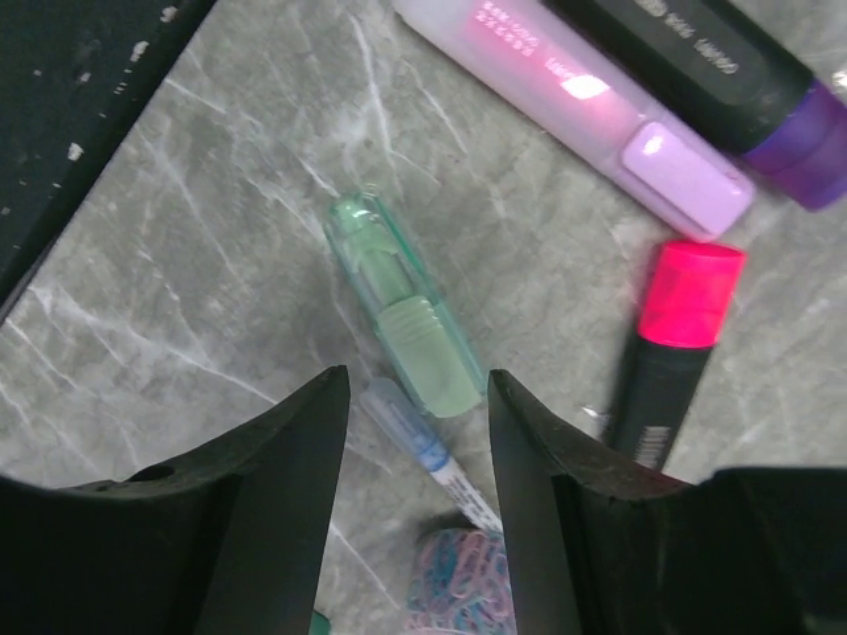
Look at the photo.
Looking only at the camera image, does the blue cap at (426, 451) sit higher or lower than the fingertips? Lower
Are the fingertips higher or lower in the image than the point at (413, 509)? Higher
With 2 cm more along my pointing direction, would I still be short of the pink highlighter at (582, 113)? Yes
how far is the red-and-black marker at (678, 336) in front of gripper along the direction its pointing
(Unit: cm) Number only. 2.2
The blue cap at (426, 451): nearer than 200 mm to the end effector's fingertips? Yes
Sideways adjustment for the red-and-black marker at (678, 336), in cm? 8.5 to the right
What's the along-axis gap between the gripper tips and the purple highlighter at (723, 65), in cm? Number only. 5.7
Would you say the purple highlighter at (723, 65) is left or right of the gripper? right
